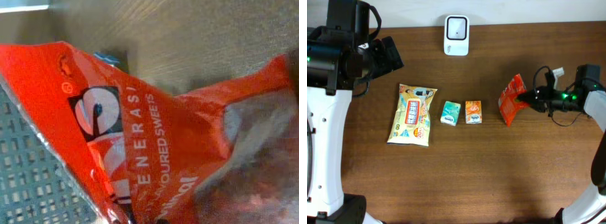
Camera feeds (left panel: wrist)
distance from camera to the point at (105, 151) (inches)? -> That's 3.2in.
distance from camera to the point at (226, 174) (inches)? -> 4.7in.
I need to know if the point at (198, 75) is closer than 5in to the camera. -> No.
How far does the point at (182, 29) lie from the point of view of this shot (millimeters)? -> The point at (182, 29) sits about 256mm away.
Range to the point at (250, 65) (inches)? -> That's 7.5in.
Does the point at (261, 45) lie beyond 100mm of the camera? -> Yes.
